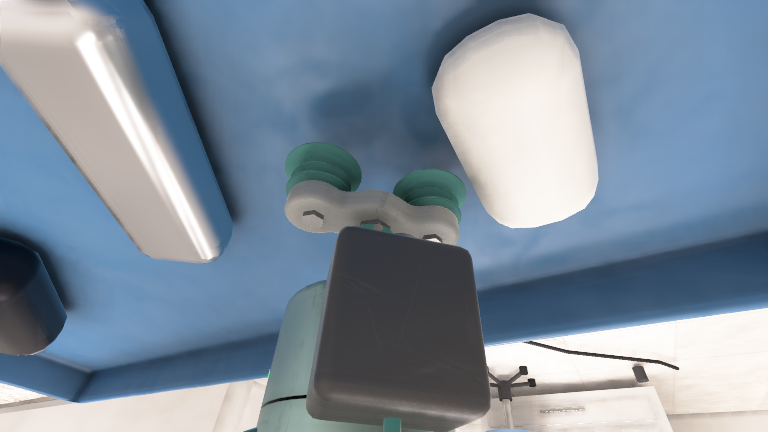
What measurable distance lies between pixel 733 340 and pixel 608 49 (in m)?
2.945

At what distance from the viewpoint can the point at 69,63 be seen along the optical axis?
0.374 ft

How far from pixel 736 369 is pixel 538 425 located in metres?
1.388

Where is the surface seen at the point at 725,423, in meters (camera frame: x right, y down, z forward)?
(2.936, 1.784, 2.997)

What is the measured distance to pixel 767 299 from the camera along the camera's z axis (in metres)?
0.177

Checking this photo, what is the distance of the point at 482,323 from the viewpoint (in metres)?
0.244

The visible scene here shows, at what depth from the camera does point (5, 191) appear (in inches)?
8.57

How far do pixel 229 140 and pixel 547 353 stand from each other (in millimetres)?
2759

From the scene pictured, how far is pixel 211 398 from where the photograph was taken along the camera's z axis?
298.2 cm

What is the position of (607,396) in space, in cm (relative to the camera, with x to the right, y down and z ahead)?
(167.6, 135.4, 261.4)

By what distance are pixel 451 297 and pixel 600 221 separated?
0.551 feet

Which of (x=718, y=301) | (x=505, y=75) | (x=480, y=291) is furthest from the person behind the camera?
(x=480, y=291)

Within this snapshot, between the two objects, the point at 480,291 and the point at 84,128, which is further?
the point at 480,291

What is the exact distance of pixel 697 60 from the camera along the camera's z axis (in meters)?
0.132

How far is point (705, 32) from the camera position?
12.5 cm

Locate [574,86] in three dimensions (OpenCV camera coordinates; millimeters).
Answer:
(60, -41, 109)

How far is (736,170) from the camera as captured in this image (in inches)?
6.55

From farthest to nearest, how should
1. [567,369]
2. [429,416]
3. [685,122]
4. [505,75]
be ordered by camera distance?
[567,369], [685,122], [505,75], [429,416]

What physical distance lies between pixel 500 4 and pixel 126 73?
5.22 inches

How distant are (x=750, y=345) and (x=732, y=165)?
117.37 inches

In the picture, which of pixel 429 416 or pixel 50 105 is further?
pixel 50 105

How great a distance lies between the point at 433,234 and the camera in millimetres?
139
